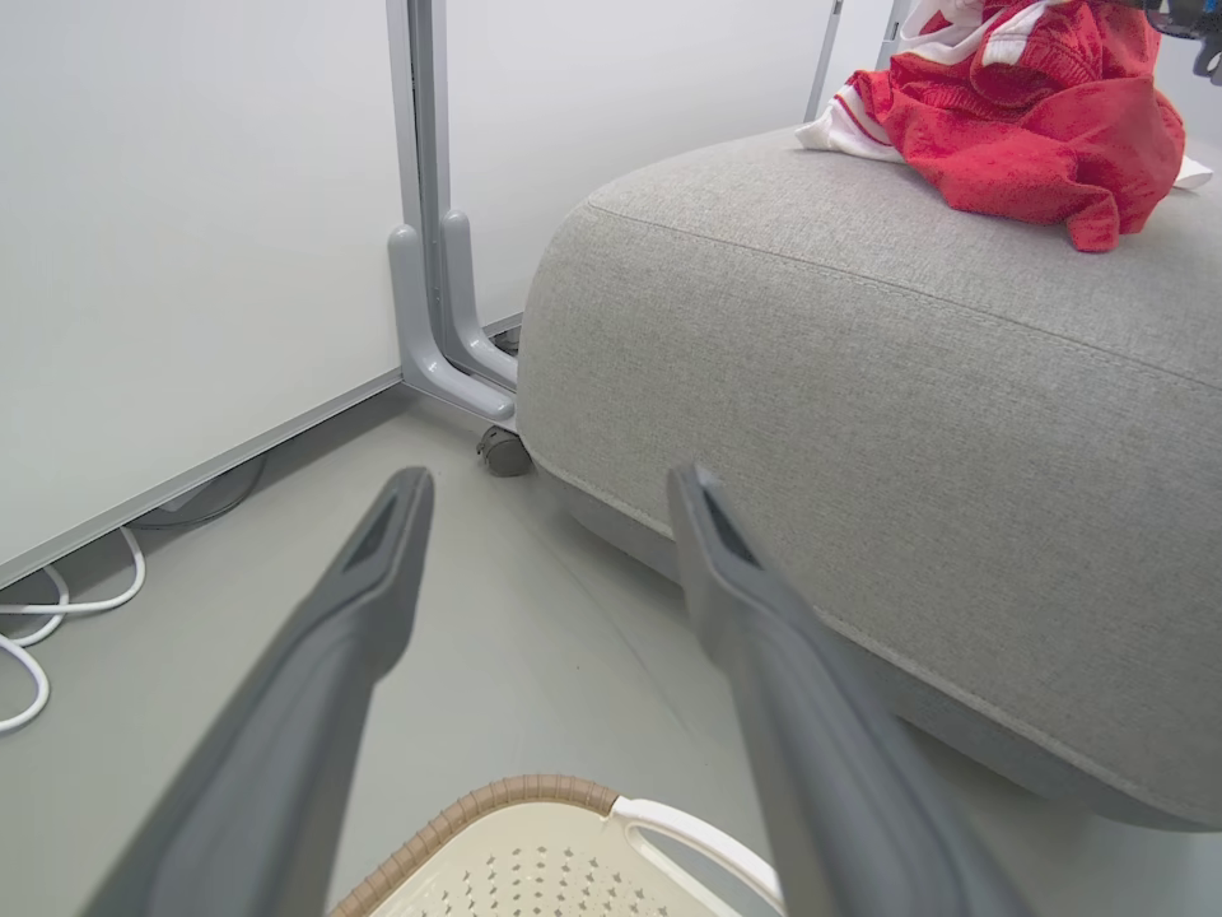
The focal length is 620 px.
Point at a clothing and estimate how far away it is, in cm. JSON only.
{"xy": [1026, 115], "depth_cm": 35.7}
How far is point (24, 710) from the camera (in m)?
0.456
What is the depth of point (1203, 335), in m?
0.274
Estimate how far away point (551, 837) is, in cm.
29.7
